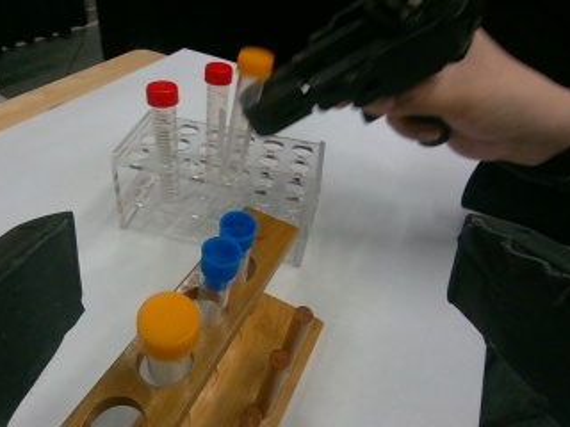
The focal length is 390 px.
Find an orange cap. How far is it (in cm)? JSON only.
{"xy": [168, 312], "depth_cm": 12.7}
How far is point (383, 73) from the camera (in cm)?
20.8
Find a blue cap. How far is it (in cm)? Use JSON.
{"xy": [221, 251], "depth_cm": 15.5}
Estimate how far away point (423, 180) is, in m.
0.412
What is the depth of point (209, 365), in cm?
15.7
